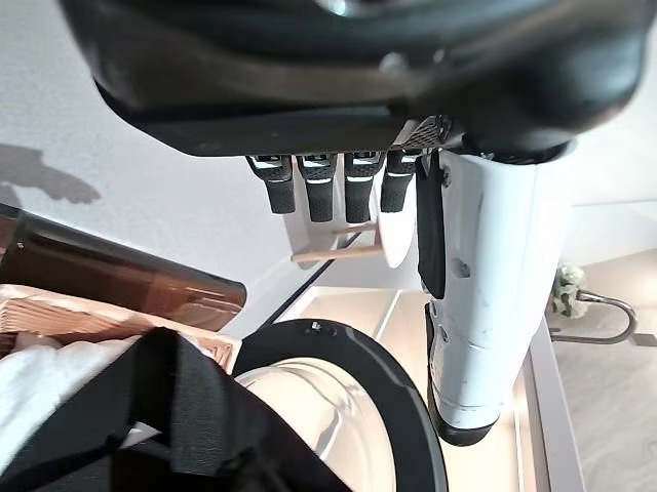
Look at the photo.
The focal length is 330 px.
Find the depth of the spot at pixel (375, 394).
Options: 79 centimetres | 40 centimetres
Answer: 40 centimetres
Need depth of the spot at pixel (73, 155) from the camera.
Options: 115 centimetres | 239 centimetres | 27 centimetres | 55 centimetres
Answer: 55 centimetres
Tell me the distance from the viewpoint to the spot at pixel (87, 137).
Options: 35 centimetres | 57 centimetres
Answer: 57 centimetres
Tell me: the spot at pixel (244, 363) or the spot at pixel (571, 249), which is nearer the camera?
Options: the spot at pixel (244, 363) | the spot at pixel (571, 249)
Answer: the spot at pixel (244, 363)
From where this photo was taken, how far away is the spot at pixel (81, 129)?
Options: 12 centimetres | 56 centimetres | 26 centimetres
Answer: 56 centimetres
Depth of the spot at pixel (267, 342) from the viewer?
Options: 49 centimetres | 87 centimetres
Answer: 49 centimetres
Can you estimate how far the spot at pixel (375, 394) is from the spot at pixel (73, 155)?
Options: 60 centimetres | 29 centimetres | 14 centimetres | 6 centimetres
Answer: 60 centimetres
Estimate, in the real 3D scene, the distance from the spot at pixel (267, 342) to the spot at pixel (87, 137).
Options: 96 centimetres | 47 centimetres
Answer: 47 centimetres
